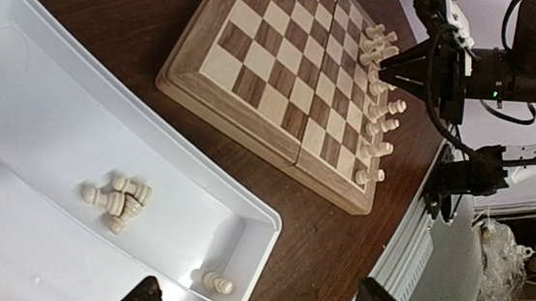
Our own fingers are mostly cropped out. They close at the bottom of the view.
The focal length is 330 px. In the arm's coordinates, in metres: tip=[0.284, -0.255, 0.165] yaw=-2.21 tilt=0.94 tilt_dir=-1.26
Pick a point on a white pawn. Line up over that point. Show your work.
White pawn: pixel (214, 282)
Going straight down, the gripper lands at: (125, 249)
Error right in the image ≈ 0.069 m
Error up in the image ≈ -0.024 m
Image right, in the arm's axes = (cos(yaw), sin(yaw)) = (cos(-2.21), sin(-2.21)) = (-0.597, -0.803)
Image up, in the arm's axes = (-sin(yaw), cos(yaw)) = (0.803, -0.597)
Move = error right × image right + error up × image up = 0.069 × (-0.597, -0.803) + (-0.024) × (0.803, -0.597) = (-0.060, -0.041) m
Target = tip + move = (0.284, -0.255) + (-0.060, -0.041) = (0.224, -0.296) m
Length of the move = √((-0.060)² + (-0.041)²) = 0.073 m
Lined up before the move (within 0.02 m)? 0.073 ≥ 0.02, so no
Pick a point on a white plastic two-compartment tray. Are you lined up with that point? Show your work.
White plastic two-compartment tray: pixel (37, 121)
Going straight down, the gripper lands at: (125, 249)
Error right in the image ≈ -0.073 m
Error up in the image ≈ 0.079 m
Image right, in the arm's axes = (cos(yaw), sin(yaw)) = (cos(-2.21), sin(-2.21)) = (-0.597, -0.803)
Image up, in the arm's axes = (-sin(yaw), cos(yaw)) = (0.803, -0.597)
Move = error right × image right + error up × image up = -0.073 × (-0.597, -0.803) + 0.079 × (0.803, -0.597) = (0.107, 0.011) m
Target = tip + move = (0.284, -0.255) + (0.107, 0.011) = (0.391, -0.244) m
Length of the move = √(0.107² + 0.011²) = 0.108 m
Lined up (within 0.02 m)? 0.108 ≥ 0.02, so no
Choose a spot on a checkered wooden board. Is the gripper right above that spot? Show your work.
Checkered wooden board: pixel (263, 63)
Going straight down, the gripper lands at: (125, 249)
Error right in the image ≈ 0.105 m
Error up in the image ≈ 0.166 m
Image right, in the arm's axes = (cos(yaw), sin(yaw)) = (cos(-2.21), sin(-2.21)) = (-0.597, -0.803)
Image up, in the arm's axes = (-sin(yaw), cos(yaw)) = (0.803, -0.597)
Move = error right × image right + error up × image up = 0.105 × (-0.597, -0.803) + 0.166 × (0.803, -0.597) = (0.071, -0.183) m
Target = tip + move = (0.284, -0.255) + (0.071, -0.183) = (0.355, -0.438) m
Length of the move = √(0.071² + (-0.183)²) = 0.196 m
Lined up (within 0.02 m)? 0.196 ≥ 0.02, so no
